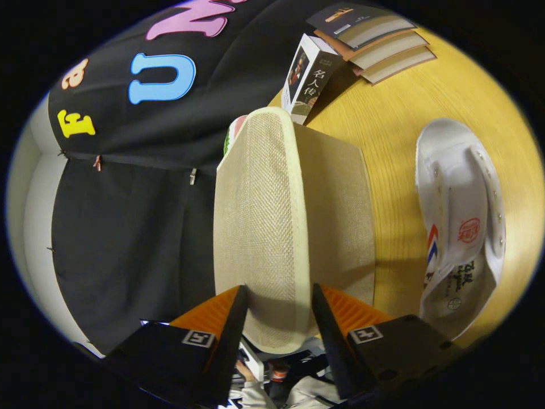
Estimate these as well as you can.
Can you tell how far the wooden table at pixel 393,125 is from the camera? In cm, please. It's roughly 21.0cm from the lens.
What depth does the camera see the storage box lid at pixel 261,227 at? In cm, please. About 13.8cm from the camera.
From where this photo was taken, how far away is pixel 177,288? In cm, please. I'd say 93.9cm.
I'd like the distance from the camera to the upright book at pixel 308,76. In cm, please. 24.1cm, roughly.
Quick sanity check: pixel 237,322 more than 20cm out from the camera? No
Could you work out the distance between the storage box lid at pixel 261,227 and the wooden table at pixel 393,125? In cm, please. They're about 25.4cm apart.
